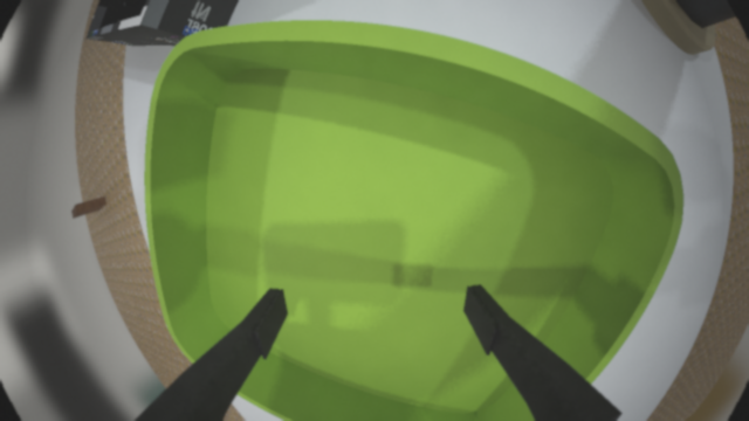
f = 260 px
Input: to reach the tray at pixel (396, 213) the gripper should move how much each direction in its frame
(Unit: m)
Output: For the tool tip to get to the tray at pixel (396, 213), move it 0.010 m right, 0.031 m up and 0.026 m forward.
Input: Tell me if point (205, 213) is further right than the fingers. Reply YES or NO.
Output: NO.
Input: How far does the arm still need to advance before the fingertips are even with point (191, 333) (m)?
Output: The approach-axis offset between the TCP and point (191, 333) is 0.028 m.
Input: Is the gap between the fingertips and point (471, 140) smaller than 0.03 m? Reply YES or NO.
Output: NO.
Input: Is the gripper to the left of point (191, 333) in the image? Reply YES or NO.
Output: NO.
